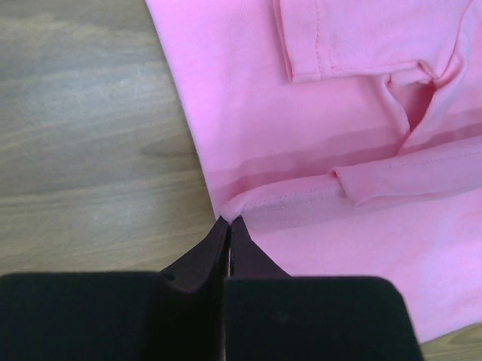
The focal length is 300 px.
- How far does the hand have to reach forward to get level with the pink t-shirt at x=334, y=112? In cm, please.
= 5.1
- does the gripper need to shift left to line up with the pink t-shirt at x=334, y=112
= No
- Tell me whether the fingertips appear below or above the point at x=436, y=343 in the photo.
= Above
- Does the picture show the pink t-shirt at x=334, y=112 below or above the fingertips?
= Above
